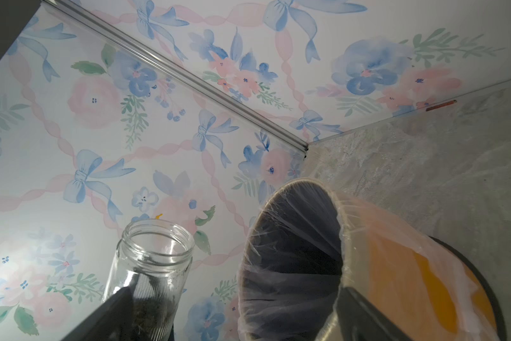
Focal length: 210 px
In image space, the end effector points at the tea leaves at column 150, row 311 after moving down.
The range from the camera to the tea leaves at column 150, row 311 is 200 millimeters.
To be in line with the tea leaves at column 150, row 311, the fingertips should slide 85 millimeters left.
